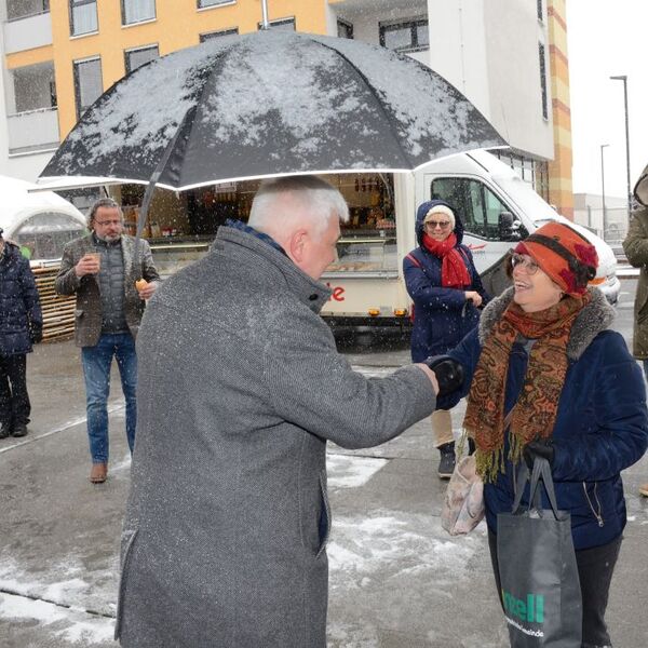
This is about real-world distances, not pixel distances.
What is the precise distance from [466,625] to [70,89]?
2247cm

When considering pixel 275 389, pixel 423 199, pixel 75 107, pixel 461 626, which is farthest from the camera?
pixel 75 107

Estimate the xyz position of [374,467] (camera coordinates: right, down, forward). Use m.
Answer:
(0.35, 1.00, 5.59)

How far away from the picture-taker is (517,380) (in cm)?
243

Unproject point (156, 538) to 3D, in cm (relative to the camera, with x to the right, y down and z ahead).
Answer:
(-38, 49, 182)

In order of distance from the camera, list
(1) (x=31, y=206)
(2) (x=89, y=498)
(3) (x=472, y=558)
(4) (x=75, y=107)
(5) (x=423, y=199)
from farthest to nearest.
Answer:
1. (4) (x=75, y=107)
2. (1) (x=31, y=206)
3. (5) (x=423, y=199)
4. (2) (x=89, y=498)
5. (3) (x=472, y=558)

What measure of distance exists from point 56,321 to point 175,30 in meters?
11.3

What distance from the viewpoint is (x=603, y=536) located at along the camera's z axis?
2357mm

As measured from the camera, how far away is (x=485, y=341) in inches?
99.6

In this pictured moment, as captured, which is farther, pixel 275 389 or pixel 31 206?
pixel 31 206

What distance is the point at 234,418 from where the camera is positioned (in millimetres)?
1718

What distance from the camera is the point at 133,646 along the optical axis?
188cm

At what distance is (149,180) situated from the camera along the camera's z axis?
79.4 inches

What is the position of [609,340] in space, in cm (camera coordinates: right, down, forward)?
(84, 5, 236)

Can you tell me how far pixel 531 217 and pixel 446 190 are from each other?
118cm

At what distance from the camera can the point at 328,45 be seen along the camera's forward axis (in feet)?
7.34

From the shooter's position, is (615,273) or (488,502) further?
(615,273)

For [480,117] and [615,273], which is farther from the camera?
[615,273]

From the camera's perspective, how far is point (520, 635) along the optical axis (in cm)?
219

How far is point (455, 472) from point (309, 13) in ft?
60.3

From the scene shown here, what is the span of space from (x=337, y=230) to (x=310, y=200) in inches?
4.5

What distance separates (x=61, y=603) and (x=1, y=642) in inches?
13.7

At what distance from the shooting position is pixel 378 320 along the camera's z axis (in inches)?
418
